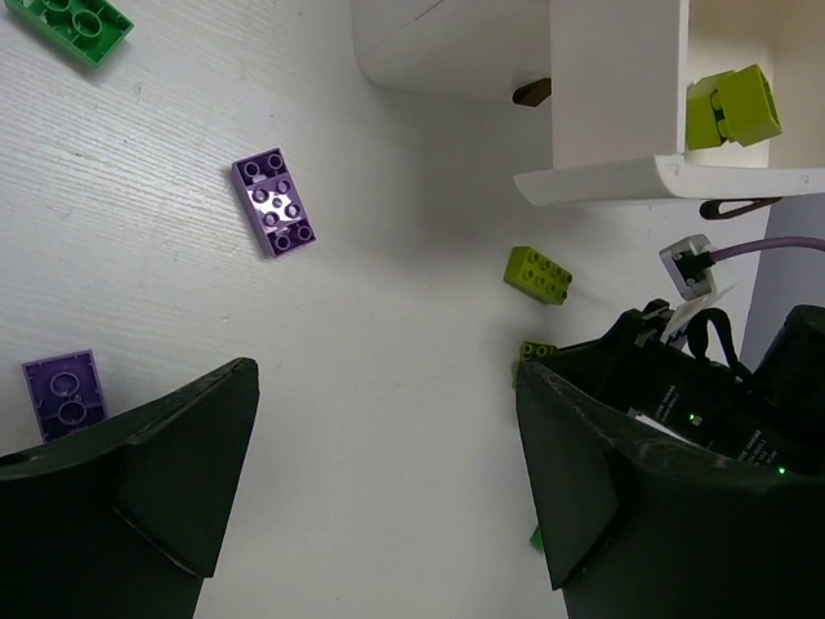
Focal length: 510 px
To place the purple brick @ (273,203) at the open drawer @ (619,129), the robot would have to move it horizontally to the right in the image.
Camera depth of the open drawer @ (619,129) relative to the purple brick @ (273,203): closer.
